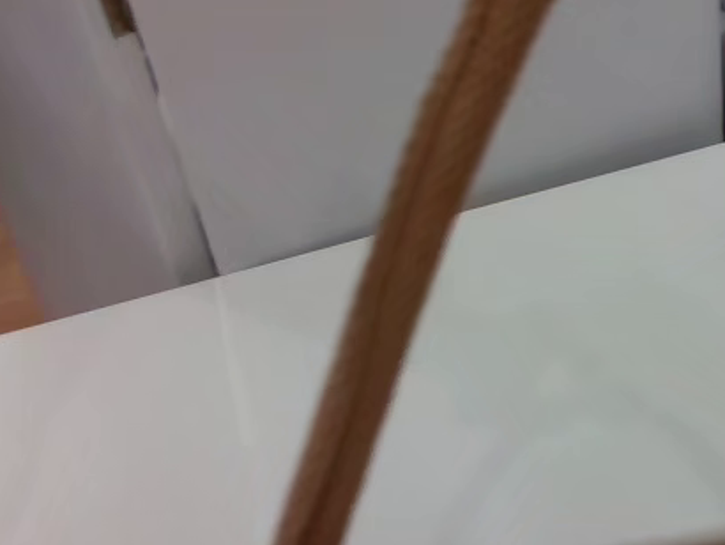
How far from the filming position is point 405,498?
1.675 ft

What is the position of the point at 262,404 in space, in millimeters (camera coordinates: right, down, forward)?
(-56, 74, 604)

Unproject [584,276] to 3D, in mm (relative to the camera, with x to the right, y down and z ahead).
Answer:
(136, 3, 648)

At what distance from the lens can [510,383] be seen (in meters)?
0.571

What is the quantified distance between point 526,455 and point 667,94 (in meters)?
0.352

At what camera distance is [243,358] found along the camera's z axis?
2.128 ft

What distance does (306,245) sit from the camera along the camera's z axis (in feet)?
2.474

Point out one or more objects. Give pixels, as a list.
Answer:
- bag strap handle [407, 234]

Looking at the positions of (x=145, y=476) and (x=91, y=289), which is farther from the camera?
(x=91, y=289)

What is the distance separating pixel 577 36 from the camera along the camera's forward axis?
28.39 inches

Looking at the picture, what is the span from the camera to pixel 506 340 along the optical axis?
0.607m

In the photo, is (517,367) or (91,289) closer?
(517,367)

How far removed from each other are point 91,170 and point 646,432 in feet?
1.393

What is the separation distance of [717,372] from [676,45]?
291 mm

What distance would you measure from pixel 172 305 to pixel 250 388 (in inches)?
5.08

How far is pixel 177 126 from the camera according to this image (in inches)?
27.36

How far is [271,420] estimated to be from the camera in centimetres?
58.9
